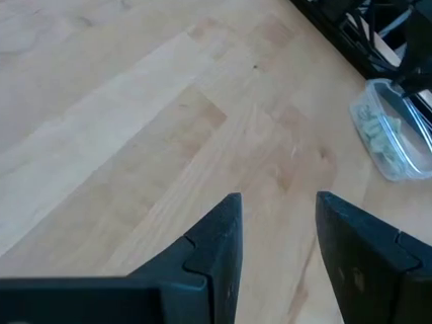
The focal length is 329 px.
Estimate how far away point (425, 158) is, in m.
0.47
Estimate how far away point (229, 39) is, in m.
0.38
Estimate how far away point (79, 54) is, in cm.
26.2
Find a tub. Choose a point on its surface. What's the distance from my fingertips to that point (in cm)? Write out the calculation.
Where the fingertips would meet: pixel (277, 202), depth ≈ 11.0 cm
Tub: pixel (396, 142), depth ≈ 41.1 cm
Ahead = object depth - fingertip depth = 41.1 - 11.0 = 30.1 cm
Right of the fingertips ≈ 17.8 cm
Down from the fingertips ≈ -2.3 cm
Straight-line distance = sqrt(ahead^2 + right^2 + down^2) = sqrt(30.1^2 + 17.8^2 + (-2.3)^2) = 35.0 cm
